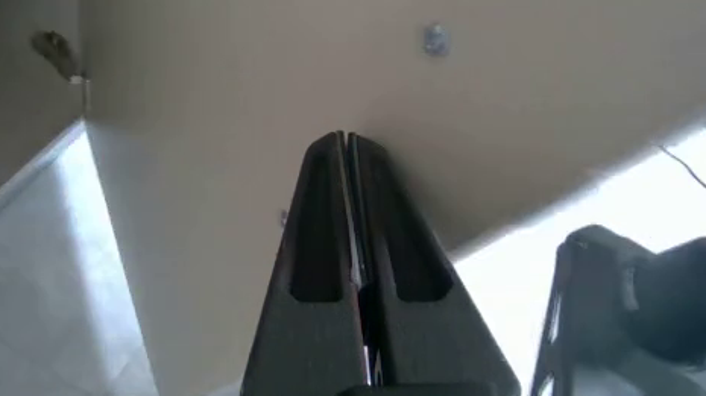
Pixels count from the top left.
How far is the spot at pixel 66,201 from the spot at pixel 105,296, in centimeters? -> 15.9cm
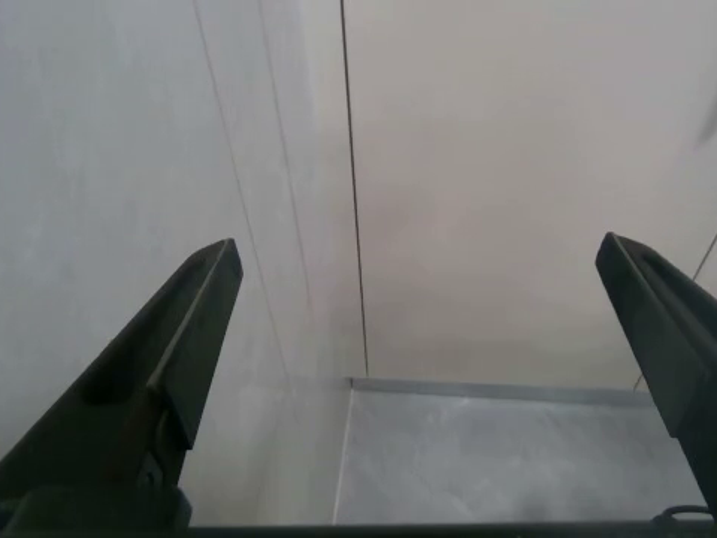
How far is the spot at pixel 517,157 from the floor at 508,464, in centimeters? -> 46.9cm
